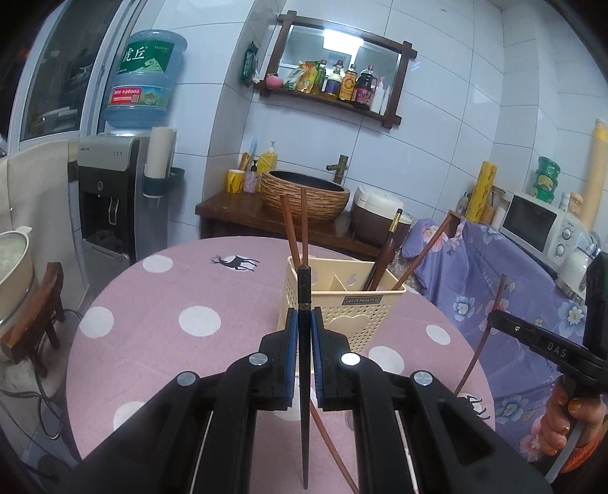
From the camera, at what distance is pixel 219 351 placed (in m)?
0.30

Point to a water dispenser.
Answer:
(114, 190)

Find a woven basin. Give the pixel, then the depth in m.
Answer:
(324, 201), 0.850 m

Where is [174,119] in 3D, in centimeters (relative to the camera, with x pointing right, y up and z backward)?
(-52.6, 54.8, -71.5)

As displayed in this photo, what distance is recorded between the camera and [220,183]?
1.01 metres

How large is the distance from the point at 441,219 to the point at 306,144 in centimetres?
94.2

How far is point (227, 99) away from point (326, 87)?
495mm

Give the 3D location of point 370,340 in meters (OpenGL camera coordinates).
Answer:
(0.096, -0.124, -0.313)

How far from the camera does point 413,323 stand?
0.47 m

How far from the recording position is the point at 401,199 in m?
1.25

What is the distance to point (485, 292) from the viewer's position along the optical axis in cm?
80.0

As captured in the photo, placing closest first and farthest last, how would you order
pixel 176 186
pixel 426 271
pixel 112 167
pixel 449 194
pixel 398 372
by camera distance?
pixel 398 372 → pixel 112 167 → pixel 176 186 → pixel 426 271 → pixel 449 194

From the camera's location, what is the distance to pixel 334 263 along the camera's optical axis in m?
0.30

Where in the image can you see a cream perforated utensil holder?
[352, 304]

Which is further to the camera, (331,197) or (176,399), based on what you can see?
(331,197)

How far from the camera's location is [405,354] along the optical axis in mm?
381

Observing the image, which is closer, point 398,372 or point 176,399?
point 176,399

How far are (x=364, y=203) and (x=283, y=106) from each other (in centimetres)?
71.9

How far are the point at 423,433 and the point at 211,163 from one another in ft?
3.29

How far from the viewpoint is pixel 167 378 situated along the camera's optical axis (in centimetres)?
23.2

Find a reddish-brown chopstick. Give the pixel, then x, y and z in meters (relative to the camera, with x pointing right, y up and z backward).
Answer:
(331,445), at (0.031, -0.225, -0.206)

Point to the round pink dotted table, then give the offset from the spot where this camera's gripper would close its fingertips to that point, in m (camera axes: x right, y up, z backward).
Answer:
(171, 304), offset (-0.230, -0.051, -0.221)
